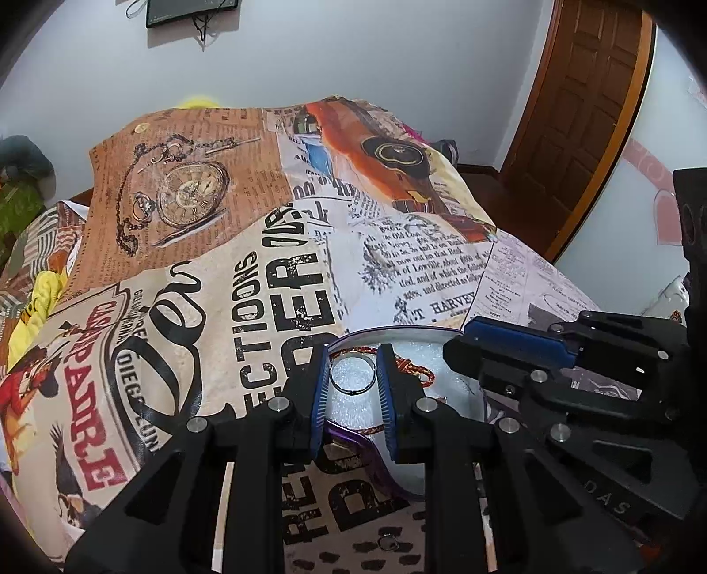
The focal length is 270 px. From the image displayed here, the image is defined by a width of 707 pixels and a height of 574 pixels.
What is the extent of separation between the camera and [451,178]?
22.13 inches

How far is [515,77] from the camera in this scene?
48.32 inches

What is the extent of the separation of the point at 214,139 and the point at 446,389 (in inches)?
20.57

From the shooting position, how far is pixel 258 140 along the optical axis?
42.4cm

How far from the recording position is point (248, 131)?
0.45 metres

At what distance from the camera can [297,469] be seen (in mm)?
114

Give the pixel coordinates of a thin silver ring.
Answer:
(351, 392)

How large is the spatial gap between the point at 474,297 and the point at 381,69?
4.570ft

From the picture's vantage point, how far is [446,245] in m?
0.25

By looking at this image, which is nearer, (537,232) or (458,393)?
(458,393)

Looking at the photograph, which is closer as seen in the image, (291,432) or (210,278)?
(291,432)

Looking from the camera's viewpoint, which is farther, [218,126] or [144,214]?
[218,126]

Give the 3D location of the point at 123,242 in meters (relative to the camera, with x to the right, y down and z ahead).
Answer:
(-0.358, -0.065, 0.303)

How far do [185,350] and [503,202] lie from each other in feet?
6.61

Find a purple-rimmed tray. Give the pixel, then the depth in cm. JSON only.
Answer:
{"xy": [358, 442], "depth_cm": 11.1}

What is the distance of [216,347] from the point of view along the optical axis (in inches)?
6.12

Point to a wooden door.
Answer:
[575,111]

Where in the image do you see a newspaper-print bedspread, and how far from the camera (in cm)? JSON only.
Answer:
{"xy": [265, 287], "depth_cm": 18.6}

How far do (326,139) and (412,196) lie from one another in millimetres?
236

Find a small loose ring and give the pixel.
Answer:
(389, 544)

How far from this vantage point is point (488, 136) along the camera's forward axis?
1624mm

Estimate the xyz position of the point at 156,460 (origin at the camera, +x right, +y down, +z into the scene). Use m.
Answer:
(-0.053, 0.048, 0.047)
